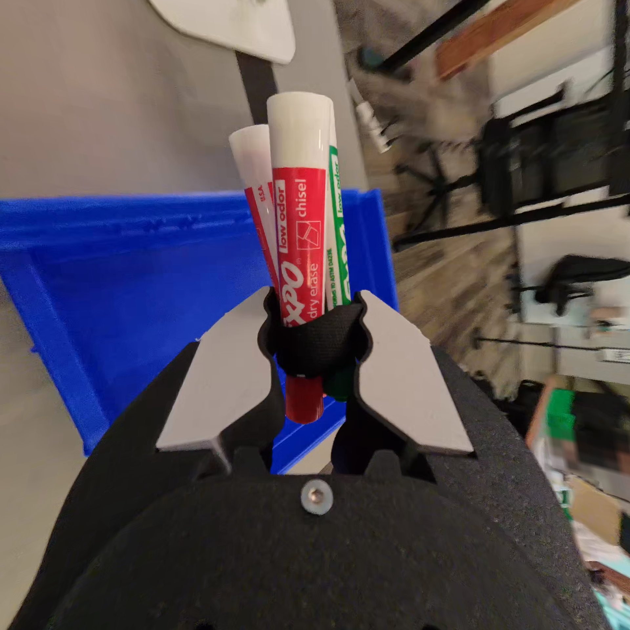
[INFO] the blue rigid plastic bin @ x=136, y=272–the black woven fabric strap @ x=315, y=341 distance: 204 mm
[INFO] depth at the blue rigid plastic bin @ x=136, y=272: 226 mm
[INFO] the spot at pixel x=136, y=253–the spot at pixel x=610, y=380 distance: 5826 mm
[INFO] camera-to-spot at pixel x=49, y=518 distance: 199 mm
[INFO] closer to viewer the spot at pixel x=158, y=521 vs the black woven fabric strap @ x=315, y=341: The spot at pixel x=158, y=521
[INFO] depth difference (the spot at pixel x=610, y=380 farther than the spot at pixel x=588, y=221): 734 mm
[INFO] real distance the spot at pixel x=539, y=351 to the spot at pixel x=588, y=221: 2113 mm
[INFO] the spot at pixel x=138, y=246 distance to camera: 222 mm
